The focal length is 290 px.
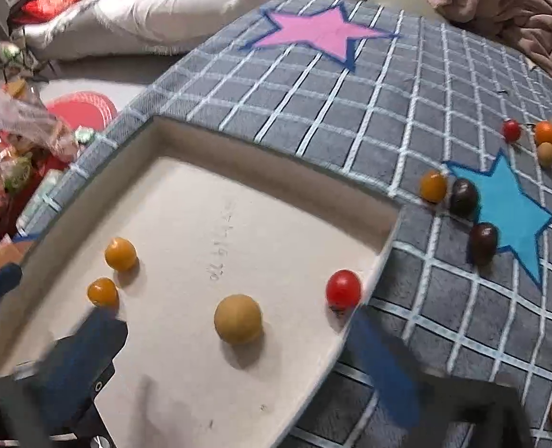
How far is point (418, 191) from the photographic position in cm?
20.4

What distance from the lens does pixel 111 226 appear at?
20.6 centimetres

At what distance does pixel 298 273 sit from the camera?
0.177m

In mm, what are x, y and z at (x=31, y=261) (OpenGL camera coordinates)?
(-184, -29, -164)

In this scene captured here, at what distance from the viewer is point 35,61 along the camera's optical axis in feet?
5.167

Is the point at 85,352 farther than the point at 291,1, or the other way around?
the point at 291,1

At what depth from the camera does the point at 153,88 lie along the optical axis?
29.3 centimetres

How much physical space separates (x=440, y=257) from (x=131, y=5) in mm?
1531

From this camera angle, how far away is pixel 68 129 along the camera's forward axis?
533 mm

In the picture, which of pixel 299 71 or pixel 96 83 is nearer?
pixel 299 71

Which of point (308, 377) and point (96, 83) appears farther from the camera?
point (96, 83)

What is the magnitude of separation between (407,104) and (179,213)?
9.33 inches

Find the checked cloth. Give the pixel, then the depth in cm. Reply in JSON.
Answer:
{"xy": [402, 92], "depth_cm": 26.4}

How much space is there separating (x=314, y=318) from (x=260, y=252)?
0.053m

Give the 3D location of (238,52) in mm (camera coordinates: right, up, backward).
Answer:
(-40, 217, -324)

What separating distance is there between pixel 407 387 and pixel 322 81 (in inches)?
11.24

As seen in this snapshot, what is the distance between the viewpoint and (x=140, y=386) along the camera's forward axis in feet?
0.474

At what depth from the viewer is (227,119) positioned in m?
0.259

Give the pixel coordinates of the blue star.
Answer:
(508, 206)
